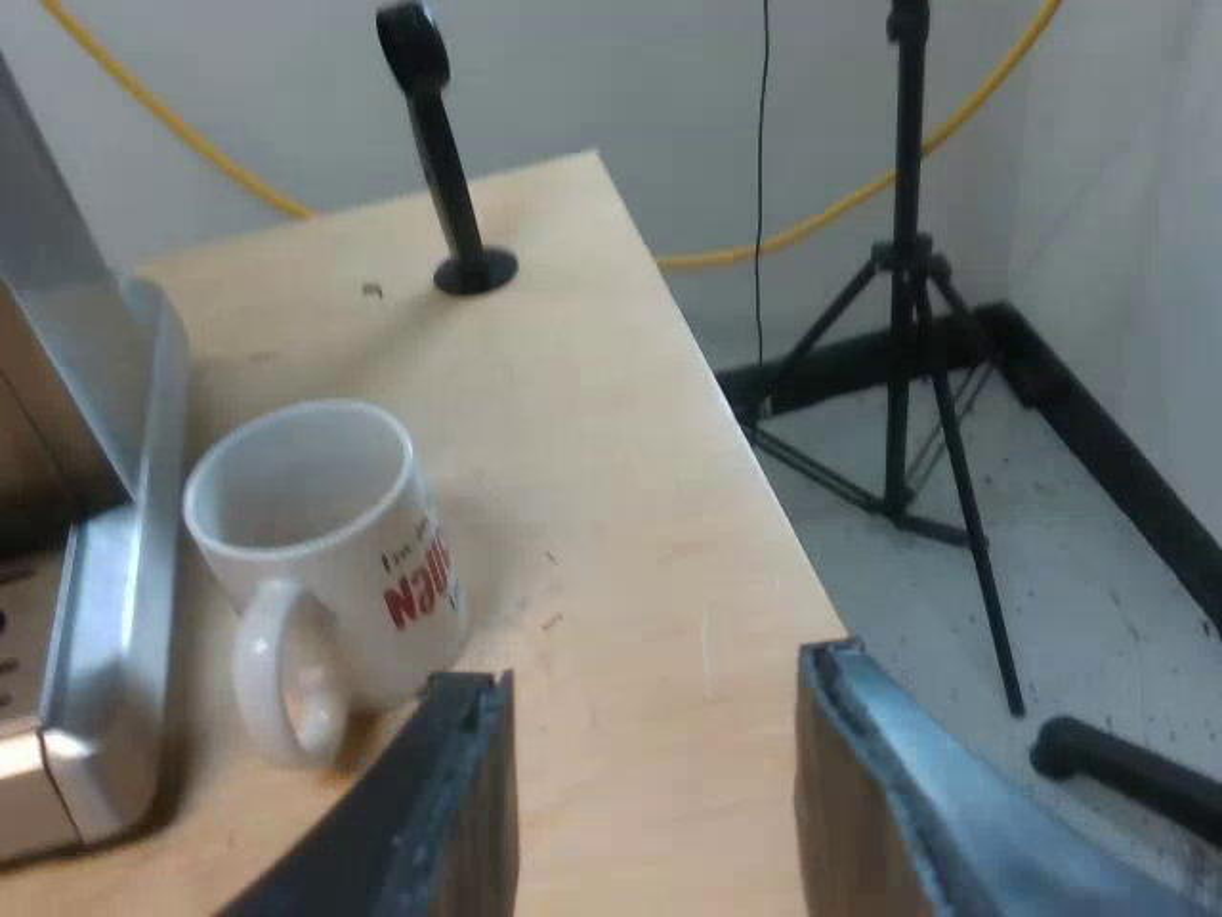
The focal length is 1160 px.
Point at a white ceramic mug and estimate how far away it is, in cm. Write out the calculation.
Location: (308, 507)
Opposite edges: (272, 413), (370, 707)
Apparent size = √((370 − 272)² + (707 − 413)²) = 310 px
True size ≈ 11.7 cm
Depth = focal length × true size ÷ apparent size = 1160 × 11.7 ÷ 310 = 43.8 cm
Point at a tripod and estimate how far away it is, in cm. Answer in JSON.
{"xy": [909, 258], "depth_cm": 118.9}
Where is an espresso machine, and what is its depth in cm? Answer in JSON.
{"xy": [90, 342], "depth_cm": 48.7}
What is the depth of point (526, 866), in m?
0.396
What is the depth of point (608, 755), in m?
0.423
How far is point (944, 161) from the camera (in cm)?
149.9
